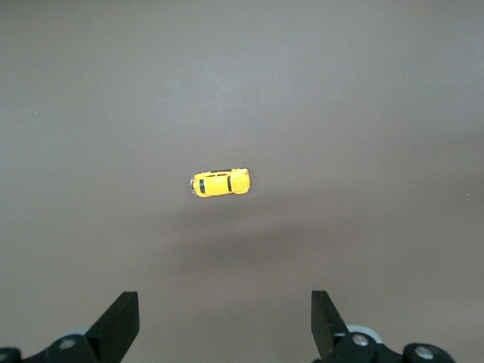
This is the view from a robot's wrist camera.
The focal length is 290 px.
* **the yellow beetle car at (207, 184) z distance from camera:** 21 in
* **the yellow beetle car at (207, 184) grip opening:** 2 in
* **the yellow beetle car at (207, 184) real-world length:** 4 in
